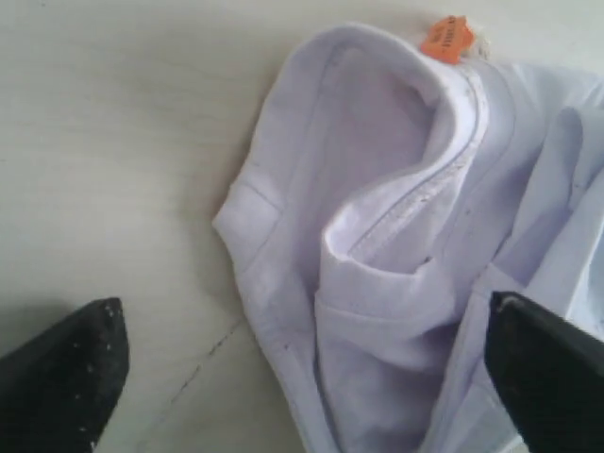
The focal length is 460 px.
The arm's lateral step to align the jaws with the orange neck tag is 5.3 centimeters to the right.
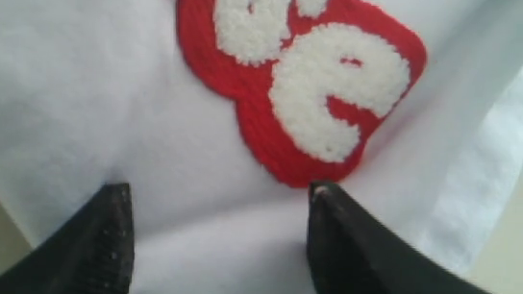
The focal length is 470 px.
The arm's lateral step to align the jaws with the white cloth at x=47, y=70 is 4.0 centimeters to the left.
